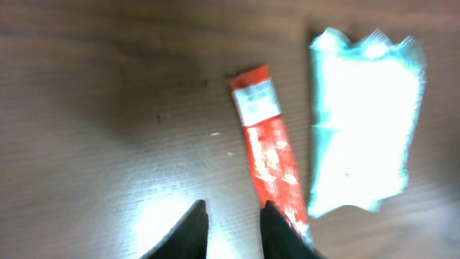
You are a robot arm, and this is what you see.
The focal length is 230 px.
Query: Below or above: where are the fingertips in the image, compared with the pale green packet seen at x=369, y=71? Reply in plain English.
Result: The fingertips appear below the pale green packet seen at x=369, y=71 in the image.
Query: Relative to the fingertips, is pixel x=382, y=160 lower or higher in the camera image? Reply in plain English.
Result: In the camera image, pixel x=382, y=160 appears higher than the fingertips.
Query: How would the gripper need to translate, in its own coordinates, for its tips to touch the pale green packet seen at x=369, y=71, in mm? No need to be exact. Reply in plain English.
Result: For the jaws to reach the pale green packet seen at x=369, y=71, they need to travel 89 mm to the right, 41 mm up and 78 mm forward.
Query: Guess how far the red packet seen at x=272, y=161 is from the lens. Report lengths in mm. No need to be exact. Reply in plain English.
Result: The camera is separated from the red packet seen at x=272, y=161 by 155 mm.
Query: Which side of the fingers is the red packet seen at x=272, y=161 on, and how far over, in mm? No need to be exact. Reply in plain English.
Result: Relative to the jaws, the side-to-side position of the red packet seen at x=272, y=161 is 28 mm to the right.
